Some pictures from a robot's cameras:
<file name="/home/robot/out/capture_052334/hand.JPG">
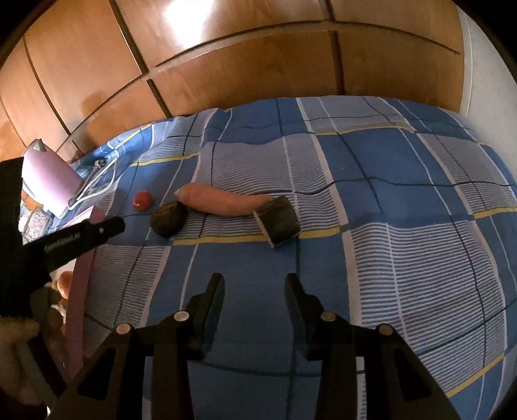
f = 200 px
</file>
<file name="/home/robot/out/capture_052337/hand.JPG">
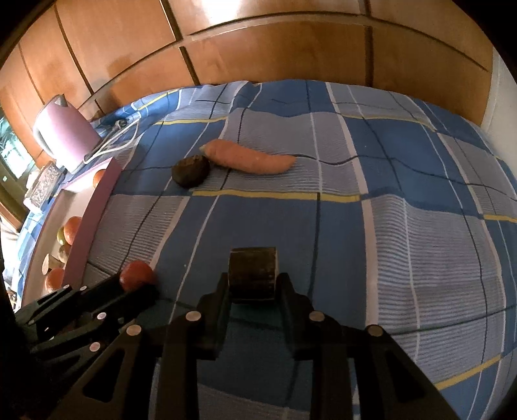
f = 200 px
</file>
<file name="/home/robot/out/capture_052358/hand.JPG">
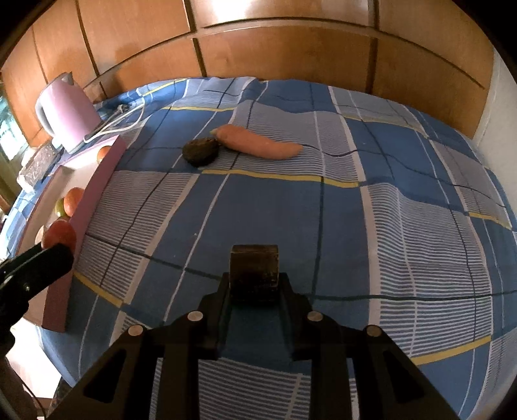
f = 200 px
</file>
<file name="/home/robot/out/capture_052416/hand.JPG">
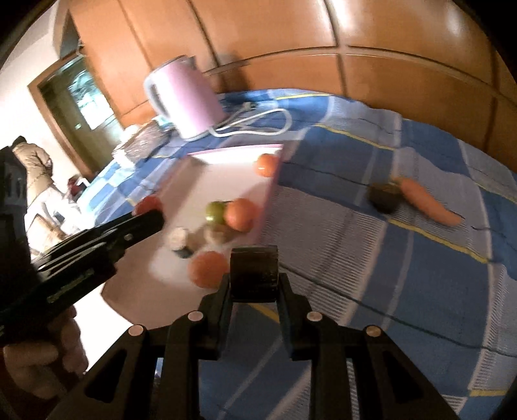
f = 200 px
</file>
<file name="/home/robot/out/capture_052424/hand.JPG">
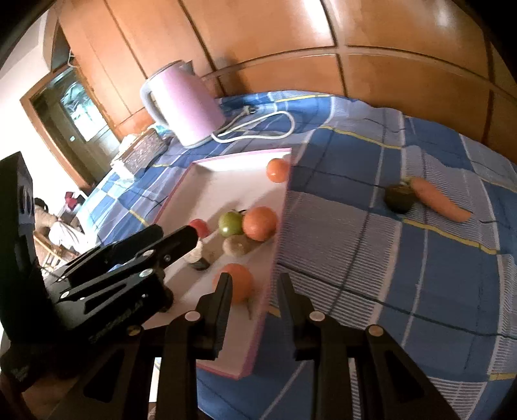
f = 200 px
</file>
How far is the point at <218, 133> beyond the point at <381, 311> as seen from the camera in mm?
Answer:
Approx. 330 mm
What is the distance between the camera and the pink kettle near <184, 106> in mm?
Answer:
Approx. 401 mm
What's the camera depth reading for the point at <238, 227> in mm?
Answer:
Approx. 222 mm
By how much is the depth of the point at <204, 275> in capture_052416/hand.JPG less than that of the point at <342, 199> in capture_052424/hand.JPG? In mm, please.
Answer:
55 mm
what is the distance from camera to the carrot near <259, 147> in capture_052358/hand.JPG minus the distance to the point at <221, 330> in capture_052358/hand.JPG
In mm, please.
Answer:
Approx. 121 mm
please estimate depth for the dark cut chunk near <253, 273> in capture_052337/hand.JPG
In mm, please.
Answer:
Approx. 104 mm
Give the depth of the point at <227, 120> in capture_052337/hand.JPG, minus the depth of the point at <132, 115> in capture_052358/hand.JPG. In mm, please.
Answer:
-113 mm
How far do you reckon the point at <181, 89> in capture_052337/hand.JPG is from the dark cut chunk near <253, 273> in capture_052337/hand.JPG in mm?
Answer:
Approx. 460 mm
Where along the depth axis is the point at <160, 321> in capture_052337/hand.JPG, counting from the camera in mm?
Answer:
Approx. 125 mm
